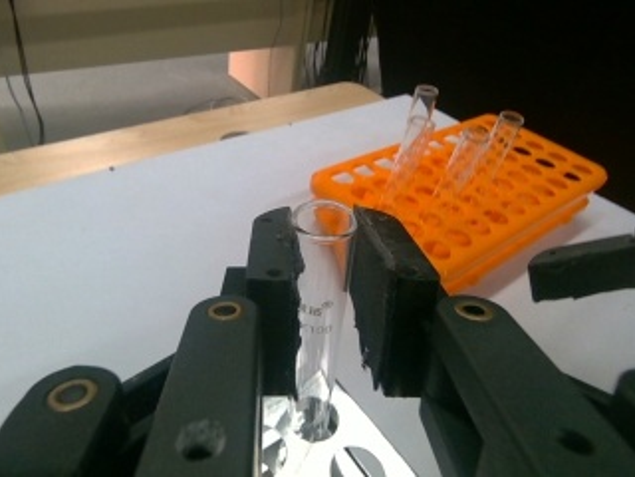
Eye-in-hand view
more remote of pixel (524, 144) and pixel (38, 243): pixel (524, 144)
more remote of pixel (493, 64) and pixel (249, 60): pixel (249, 60)
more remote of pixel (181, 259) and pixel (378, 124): pixel (378, 124)
